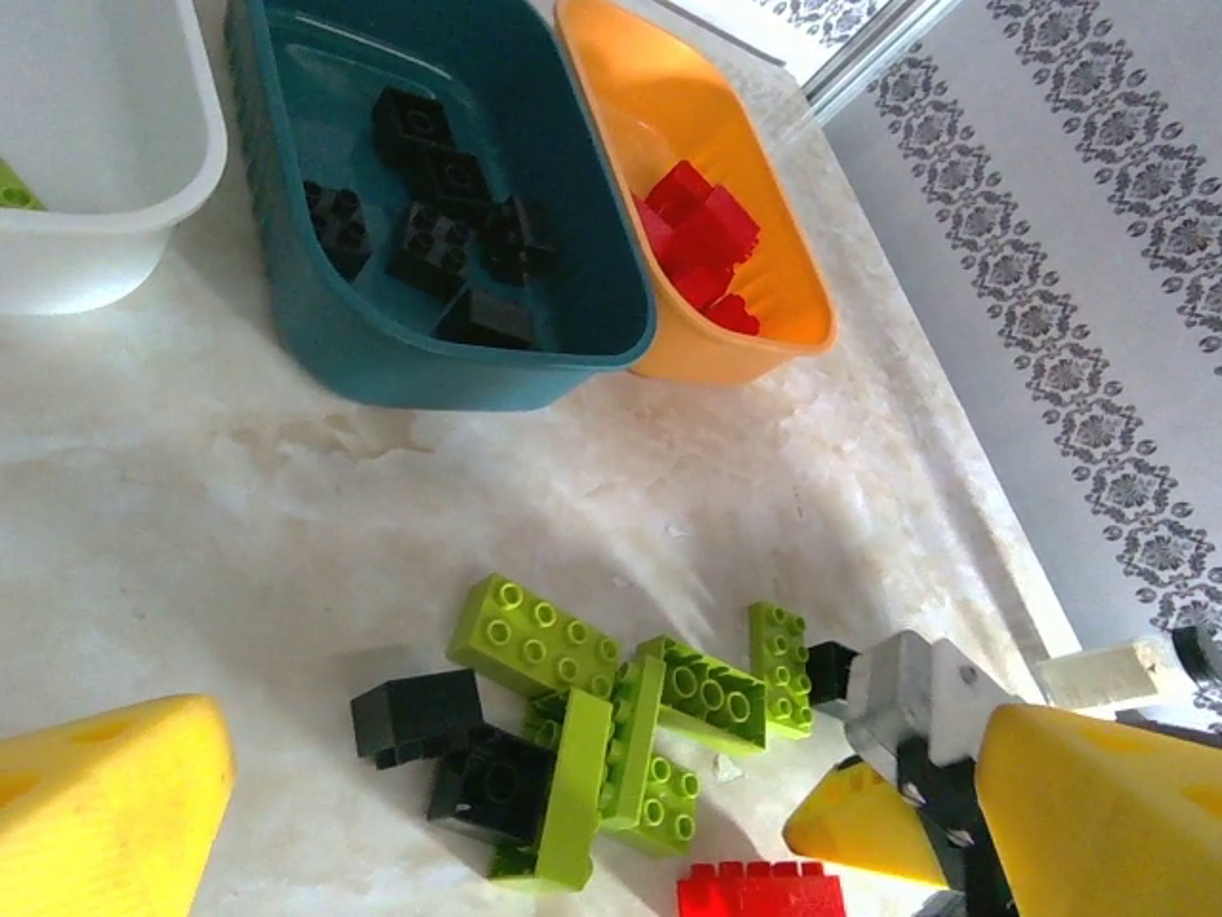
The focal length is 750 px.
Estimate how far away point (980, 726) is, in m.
0.215
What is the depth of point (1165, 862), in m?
0.065
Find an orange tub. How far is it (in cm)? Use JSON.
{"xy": [663, 106], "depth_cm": 52.5}
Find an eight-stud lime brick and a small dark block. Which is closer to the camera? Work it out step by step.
Eight-stud lime brick: at (516, 639), depth ≈ 28.1 cm
Small dark block: at (493, 784), depth ≈ 25.1 cm
Comparison: 25.1 < 28.1
Answer: small dark block
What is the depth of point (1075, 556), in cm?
69.8
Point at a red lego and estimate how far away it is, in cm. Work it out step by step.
Location: (728, 889)
Endpoints: (678, 889), (839, 889)
Span in pixels = 839 - 678 = 161 px
Physical span ≈ 6.8 cm
Distance from the camera = focal length × physical span / span in pixels = 750 × 6.8 / 161 = 31.7 cm
